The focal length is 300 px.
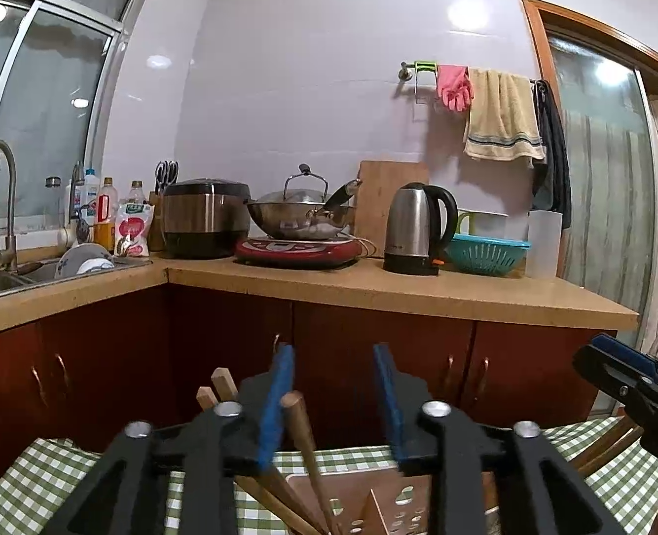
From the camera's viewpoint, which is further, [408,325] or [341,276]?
[341,276]

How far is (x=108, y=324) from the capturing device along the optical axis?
52.1cm

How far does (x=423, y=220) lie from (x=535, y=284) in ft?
1.205

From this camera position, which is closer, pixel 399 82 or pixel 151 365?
pixel 151 365

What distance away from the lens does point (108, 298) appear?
0.524m

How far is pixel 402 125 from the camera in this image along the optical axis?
3.411 ft

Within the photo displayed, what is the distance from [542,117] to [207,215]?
1.193 metres

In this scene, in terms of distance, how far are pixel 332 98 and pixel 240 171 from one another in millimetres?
494

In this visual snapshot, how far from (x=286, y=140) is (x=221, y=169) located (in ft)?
1.090

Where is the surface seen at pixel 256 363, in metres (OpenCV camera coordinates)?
(-0.167, 0.218, 0.663)

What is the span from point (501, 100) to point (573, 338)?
0.840 meters

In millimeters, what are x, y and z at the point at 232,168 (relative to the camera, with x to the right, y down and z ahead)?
(-427, -440, 1247)

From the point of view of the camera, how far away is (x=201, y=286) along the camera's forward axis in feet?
2.196

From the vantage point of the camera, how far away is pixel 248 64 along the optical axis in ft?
3.842

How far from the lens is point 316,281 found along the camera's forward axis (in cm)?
61.0

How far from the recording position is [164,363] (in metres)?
0.695

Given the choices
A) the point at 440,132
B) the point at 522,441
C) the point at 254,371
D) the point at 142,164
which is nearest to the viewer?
the point at 522,441

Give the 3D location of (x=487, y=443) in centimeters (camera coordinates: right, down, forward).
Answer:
(4.1, 4.5, 6.1)

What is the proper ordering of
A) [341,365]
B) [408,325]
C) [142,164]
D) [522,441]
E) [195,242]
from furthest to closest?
[142,164], [195,242], [341,365], [408,325], [522,441]

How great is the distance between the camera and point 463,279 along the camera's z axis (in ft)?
2.364

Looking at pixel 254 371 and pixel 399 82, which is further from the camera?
pixel 399 82

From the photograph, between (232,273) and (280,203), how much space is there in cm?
23.0

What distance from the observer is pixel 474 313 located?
1.660ft
